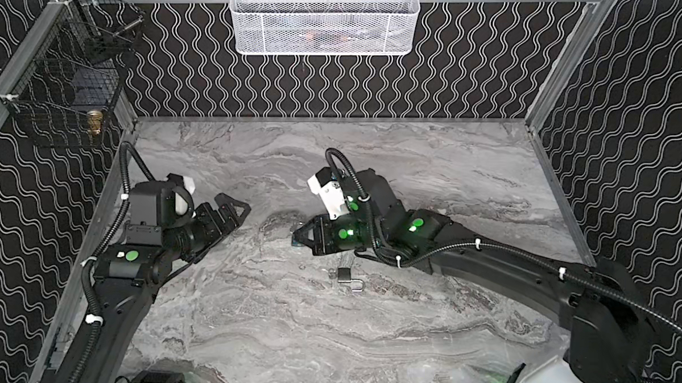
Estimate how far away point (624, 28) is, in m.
0.91
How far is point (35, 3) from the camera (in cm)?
86.1
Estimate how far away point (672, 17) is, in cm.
77.8
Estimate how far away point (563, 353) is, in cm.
53.9
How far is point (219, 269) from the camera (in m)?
0.94
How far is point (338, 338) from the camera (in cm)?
85.0
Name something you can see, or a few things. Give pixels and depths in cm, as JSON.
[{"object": "brass padlock in basket", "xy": [94, 117], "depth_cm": 82.0}, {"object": "items in white basket", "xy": [309, 36], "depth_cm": 97.5}]
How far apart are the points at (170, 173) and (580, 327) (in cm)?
61.8
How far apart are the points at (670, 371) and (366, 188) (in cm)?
70.2
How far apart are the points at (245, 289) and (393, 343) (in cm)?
32.5
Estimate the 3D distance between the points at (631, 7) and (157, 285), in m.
1.05
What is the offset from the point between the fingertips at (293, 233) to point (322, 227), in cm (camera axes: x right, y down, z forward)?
5.1, -2.5, -9.4
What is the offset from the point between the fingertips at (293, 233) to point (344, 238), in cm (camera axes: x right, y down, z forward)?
8.6, -0.8, -10.0
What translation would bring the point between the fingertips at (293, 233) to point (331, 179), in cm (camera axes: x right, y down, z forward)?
6.7, -10.2, -5.8
